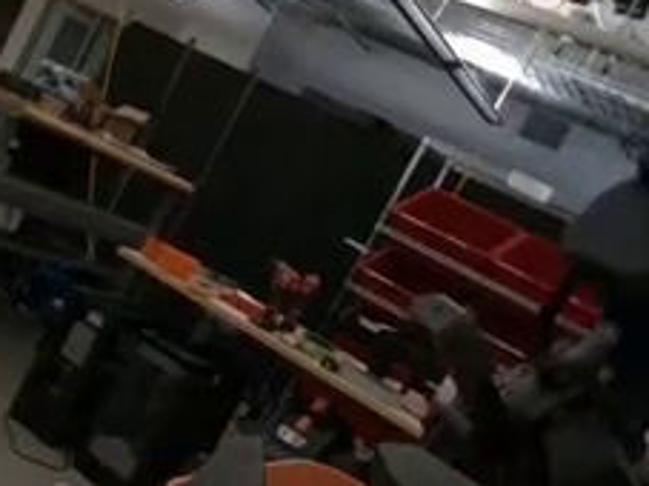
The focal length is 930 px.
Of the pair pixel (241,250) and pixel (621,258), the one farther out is pixel (241,250).
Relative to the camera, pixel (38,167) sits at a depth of 4.1 m.
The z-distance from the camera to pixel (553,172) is 4.8 m.
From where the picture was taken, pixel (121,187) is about 4.2 m away.
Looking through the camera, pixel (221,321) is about 3.2 m away.
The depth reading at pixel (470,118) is 4.9 m.
